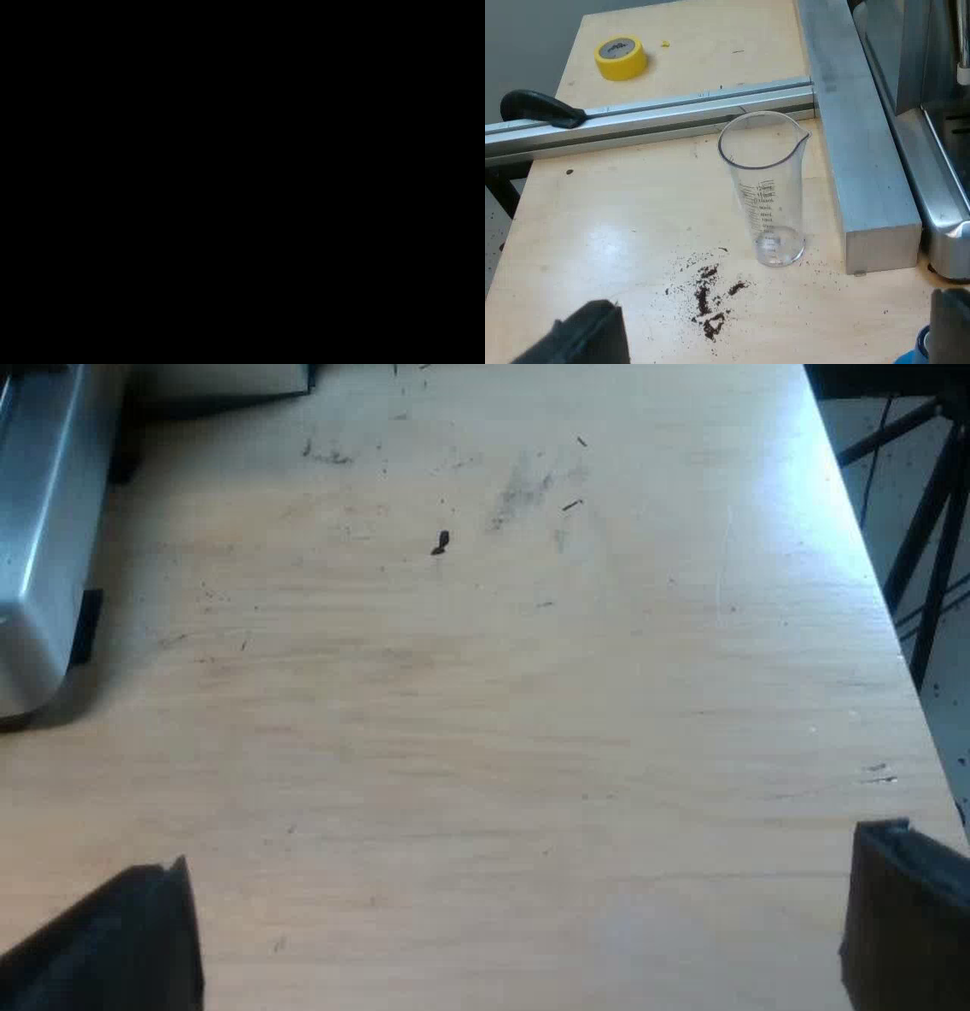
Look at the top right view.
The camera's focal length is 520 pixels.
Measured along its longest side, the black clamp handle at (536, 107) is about 9 centimeters.
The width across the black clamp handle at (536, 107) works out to 3 centimeters.
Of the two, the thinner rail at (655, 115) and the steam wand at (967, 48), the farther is the thinner rail.
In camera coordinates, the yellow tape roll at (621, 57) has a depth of 58 centimeters.
